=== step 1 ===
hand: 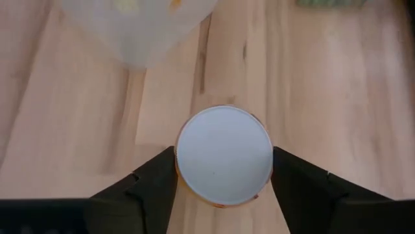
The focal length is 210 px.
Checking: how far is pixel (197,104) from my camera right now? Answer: Pixel (197,104) has a depth from the camera of 182 mm.
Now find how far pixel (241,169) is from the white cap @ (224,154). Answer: The distance of the white cap @ (224,154) from pixel (241,169) is about 10 mm.
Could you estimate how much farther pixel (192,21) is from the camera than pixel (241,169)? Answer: The range offset of pixel (192,21) beyond pixel (241,169) is 111 mm.
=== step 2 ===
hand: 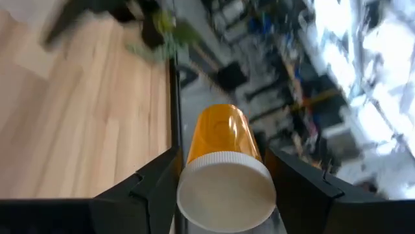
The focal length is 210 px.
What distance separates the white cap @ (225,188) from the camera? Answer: The white cap @ (225,188) sits 92 mm from the camera.
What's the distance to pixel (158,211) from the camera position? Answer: In this image, the depth of pixel (158,211) is roughly 70 mm.
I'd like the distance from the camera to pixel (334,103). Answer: The photo places pixel (334,103) at a depth of 2856 mm.
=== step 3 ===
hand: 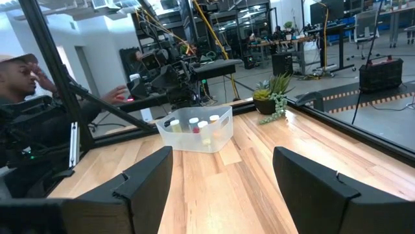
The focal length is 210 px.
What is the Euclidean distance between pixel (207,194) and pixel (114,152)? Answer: The distance from pixel (207,194) to pixel (114,152) is 396 mm.
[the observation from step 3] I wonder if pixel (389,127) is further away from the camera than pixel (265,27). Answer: no
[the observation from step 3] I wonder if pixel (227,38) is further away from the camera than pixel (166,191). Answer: yes
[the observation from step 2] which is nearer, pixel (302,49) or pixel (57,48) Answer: Between pixel (302,49) and pixel (57,48), the one that comes first in depth is pixel (57,48).
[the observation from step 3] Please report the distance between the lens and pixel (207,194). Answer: The depth of pixel (207,194) is 389 mm.
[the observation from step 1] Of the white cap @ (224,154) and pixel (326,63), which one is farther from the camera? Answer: Depth comparison of pixel (326,63) and the white cap @ (224,154): the farther is pixel (326,63).
